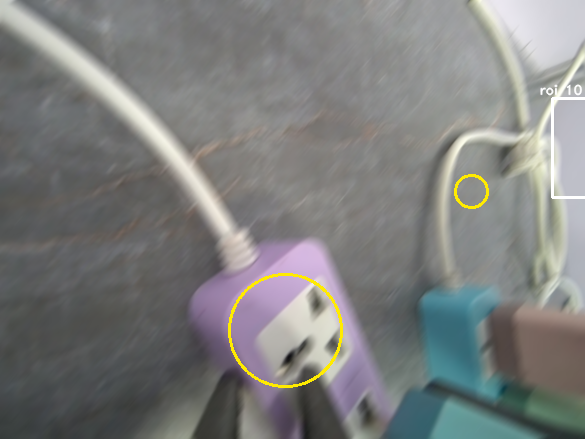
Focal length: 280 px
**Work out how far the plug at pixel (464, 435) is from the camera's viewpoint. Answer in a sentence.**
Seen from the camera, the plug at pixel (464, 435) lies at a depth of 8.8 cm.

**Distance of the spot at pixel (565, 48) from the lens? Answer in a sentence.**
The spot at pixel (565, 48) sits 49.6 cm from the camera.

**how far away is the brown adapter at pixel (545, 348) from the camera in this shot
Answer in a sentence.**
From where the picture was taken, the brown adapter at pixel (545, 348) is about 17.5 cm away.

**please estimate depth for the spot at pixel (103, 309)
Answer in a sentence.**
The image puts the spot at pixel (103, 309) at a depth of 8.7 cm.

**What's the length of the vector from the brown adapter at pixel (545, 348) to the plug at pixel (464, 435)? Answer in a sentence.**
The distance separating the brown adapter at pixel (545, 348) and the plug at pixel (464, 435) is roughly 12.7 cm.

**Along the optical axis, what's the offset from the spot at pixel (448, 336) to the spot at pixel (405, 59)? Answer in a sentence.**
Subtracting the depth of the spot at pixel (448, 336) from that of the spot at pixel (405, 59) gives 3.7 cm.

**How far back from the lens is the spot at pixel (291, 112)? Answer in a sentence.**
The spot at pixel (291, 112) is at a depth of 15.0 cm.

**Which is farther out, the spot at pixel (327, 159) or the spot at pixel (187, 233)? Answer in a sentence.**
Checking the spot at pixel (327, 159) against the spot at pixel (187, 233), the farther from the camera turns out to be the spot at pixel (327, 159).

